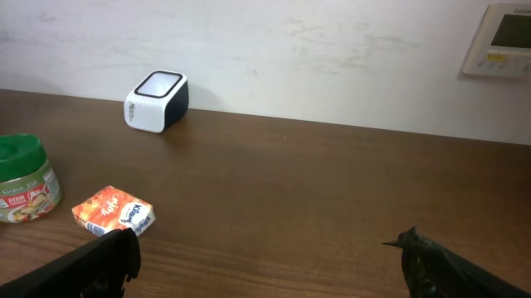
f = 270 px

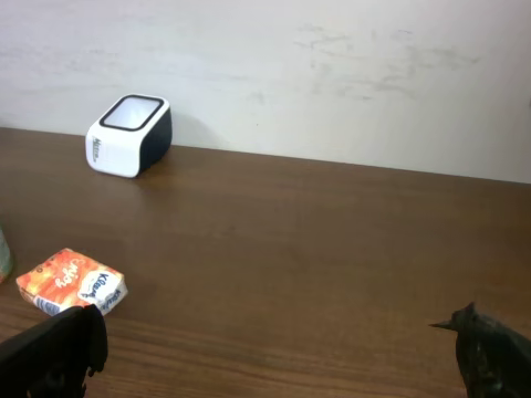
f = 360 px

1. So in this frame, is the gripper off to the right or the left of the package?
right
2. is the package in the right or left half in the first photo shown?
left
